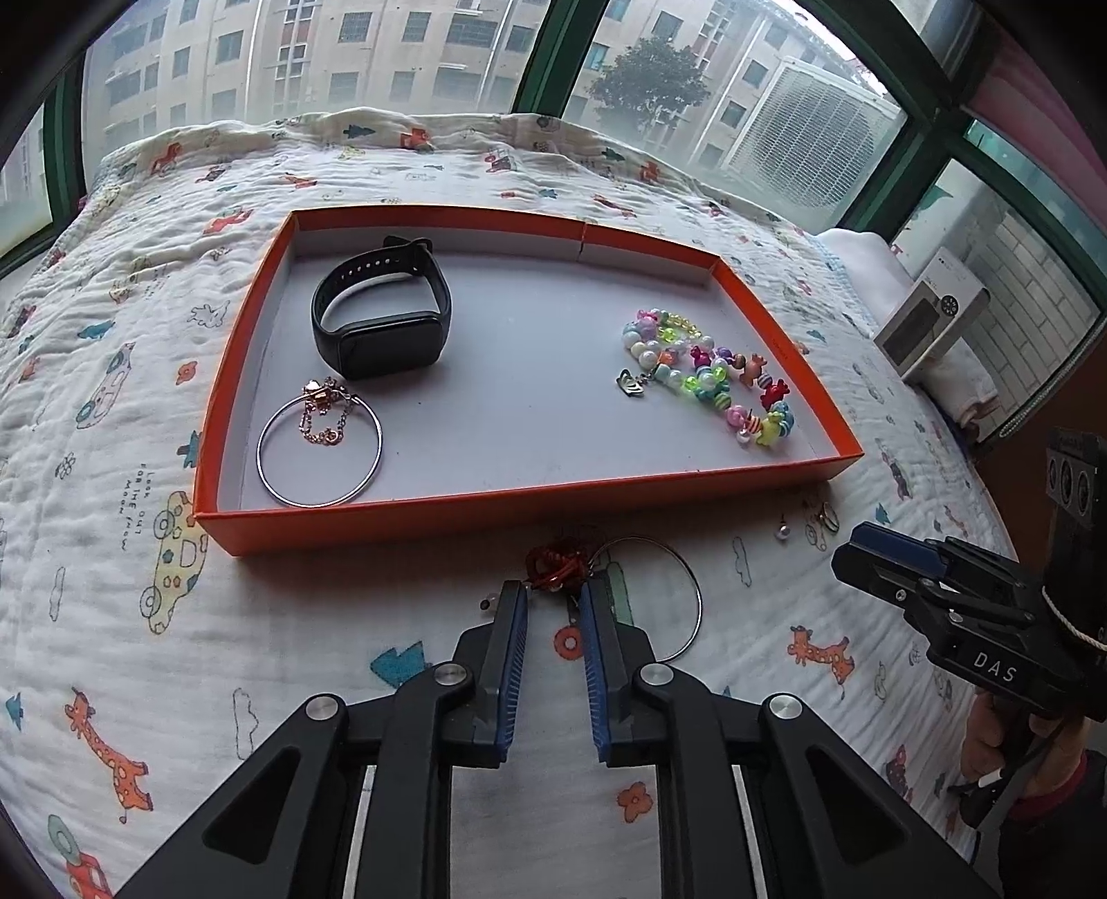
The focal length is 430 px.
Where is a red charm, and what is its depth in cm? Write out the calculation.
Position in the image: (554, 564)
Endpoints: (525, 566), (587, 566)
Span in pixels = 587 - 525 = 62 px
True span ≈ 2.1 cm
Depth = focal length * true span / span in pixels = 430 * 2.1 / 62 = 14.6 cm
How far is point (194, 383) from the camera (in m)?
0.134
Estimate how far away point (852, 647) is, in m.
0.161
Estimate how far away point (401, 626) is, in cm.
11.8
